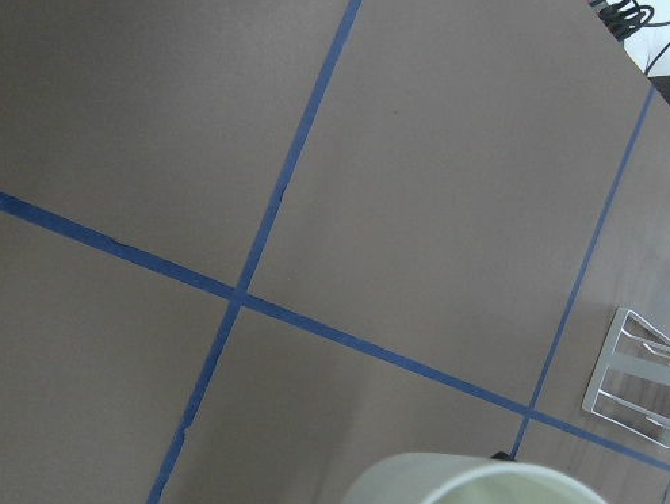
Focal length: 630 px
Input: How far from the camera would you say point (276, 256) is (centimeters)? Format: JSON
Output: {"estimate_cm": 47.0}
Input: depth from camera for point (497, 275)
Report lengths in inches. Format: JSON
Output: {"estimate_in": 24.5}
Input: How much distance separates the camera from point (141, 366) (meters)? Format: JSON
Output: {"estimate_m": 0.417}
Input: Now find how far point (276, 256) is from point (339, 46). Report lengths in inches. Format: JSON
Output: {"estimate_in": 6.4}
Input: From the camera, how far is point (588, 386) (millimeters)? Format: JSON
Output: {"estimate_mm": 746}
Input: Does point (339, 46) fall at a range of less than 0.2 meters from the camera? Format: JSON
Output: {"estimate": false}
